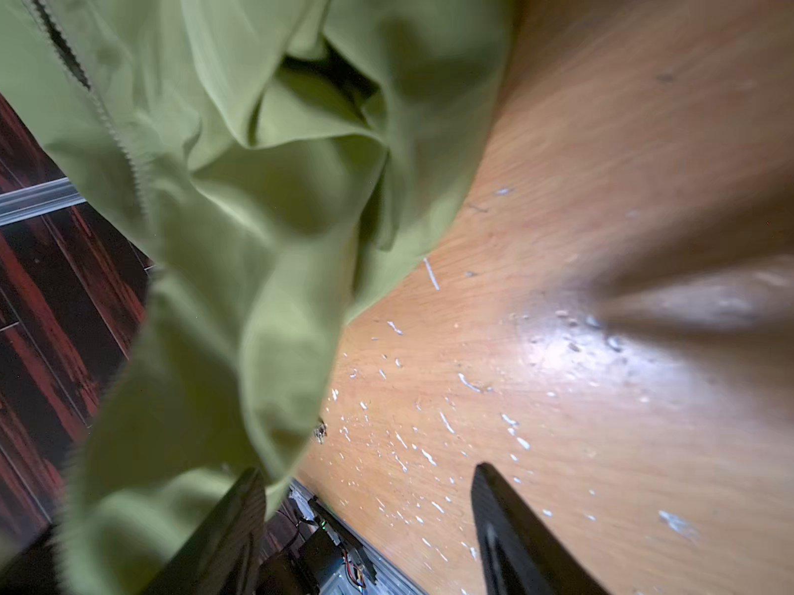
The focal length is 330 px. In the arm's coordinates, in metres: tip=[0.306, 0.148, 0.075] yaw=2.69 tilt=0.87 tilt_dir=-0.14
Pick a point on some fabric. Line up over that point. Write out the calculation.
Fabric: pixel (270, 135)
Going straight down, the gripper lands at: (491, 353)
Gap right in the image ≈ -0.066 m
Gap up in the image ≈ 0.069 m
Image right, in the arm's axes = (cos(yaw), sin(yaw)) = (cos(2.69), sin(2.69)) = (-0.900, 0.436)
Image up, in the arm's axes = (-sin(yaw), cos(yaw)) = (-0.436, -0.900)
Move = gap right × image right + gap up × image up = -0.066 × (-0.900, 0.436) + 0.069 × (-0.436, -0.900) = (0.029, -0.091) m
Target = tip + move = (0.306, 0.148) + (0.029, -0.091) = (0.335, 0.057) m
Distance to move = √(0.029² + (-0.091)²) = 0.096 m
Lined up before the move (within 0.02 m)? 0.096 ≥ 0.02, so no
